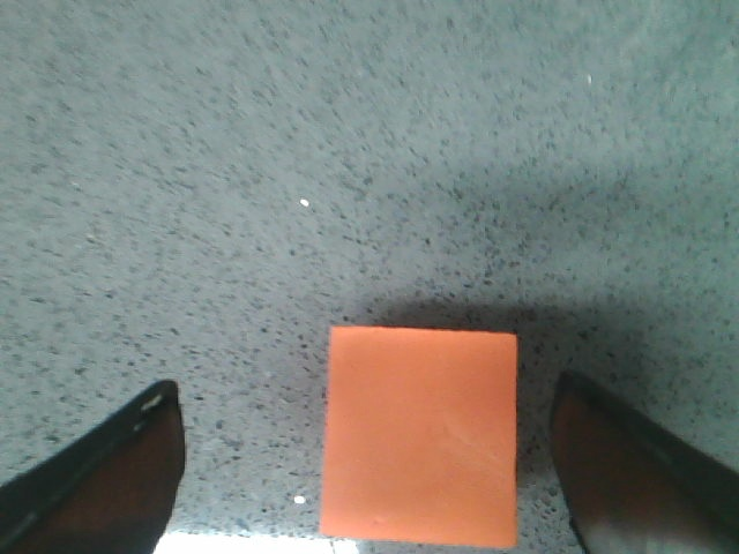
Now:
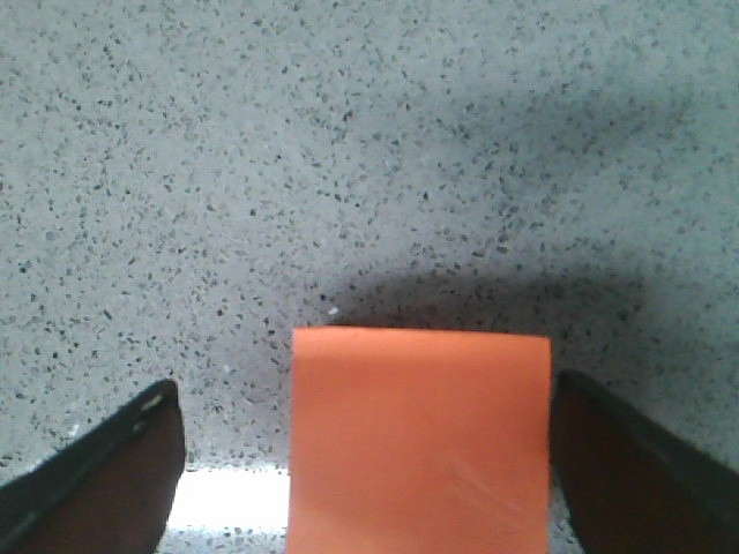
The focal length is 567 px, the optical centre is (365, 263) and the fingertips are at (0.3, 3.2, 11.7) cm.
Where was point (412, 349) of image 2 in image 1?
[418, 342]
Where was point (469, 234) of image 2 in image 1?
[461, 270]
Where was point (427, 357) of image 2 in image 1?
[428, 347]
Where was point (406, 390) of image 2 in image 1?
[413, 372]
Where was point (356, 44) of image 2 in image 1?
[375, 128]
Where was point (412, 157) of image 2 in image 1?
[417, 211]
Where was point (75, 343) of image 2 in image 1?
[147, 353]
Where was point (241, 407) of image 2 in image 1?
[279, 406]
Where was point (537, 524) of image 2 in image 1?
[508, 468]
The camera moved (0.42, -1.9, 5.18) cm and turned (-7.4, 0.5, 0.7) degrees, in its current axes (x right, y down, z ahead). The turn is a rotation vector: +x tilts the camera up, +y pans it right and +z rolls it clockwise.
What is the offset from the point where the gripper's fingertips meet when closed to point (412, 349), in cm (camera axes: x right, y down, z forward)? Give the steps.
In image 1: (418, 342)
Lens distortion: small
Corrected for the turn = (418, 342) rotated by (7.4, -0.5, -0.7) degrees = (413, 268)
Shift in y = 268 - 349 = -81 px
Pixels from centre = 268 - 263 = 5 px
Depth = (focal length · move down - pixels from centre · move ahead) / shift = (567 · (-1.9) - 5 · 5.18) / (-81) = (-1077.3 - 25.9) / (-81) = -1103.2 / (-81) = 13.6 cm
Right of the camera = (x - centre x) · depth / focal length = (412 - 365) · 13.6 / 567 = 1.1 cm
Down from the camera = (y - centre y) · depth / focal length = (349 - 263) · 13.6 / 567 = 2.1 cm
Offset = (right, down, depth) - fingertips = (1.1, 2.1, 13.6) - (0.3, 3.2, 11.7) = (0.8, -1.1, 1.9) cm
Would the fingertips close on that exact spot? no
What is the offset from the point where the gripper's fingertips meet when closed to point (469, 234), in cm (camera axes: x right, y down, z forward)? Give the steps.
In image 1: (461, 270)
Lens distortion: small
Corrected for the turn = (461, 270) rotated by (7.4, -0.5, -0.7) degrees = (456, 195)
Shift in y = 195 - 234 = -39 px
Pixels from centre = 195 - 263 = -68 px
Depth = (focal length · move down - pixels from centre · move ahead) / shift = (567 · (-1.9) - (-68) · 5.18) / (-39) = (-1077.3 - (-352.24)) / (-39) = -725.06 / (-39) = 18.6 cm
Right of the camera = (x - centre x) · depth / focal length = (469 - 365) · 18.6 / 567 = 3.4 cm
Down from the camera = (y - centre y) · depth / focal length = (234 - 263) · 18.6 / 567 = -1.0 cm
Offset = (right, down, depth) - fingertips = (3.4, -1.0, 18.6) - (0.3, 3.2, 11.7) = (3.1, -4.2, 6.9) cm
Would the fingertips close on that exact spot? no
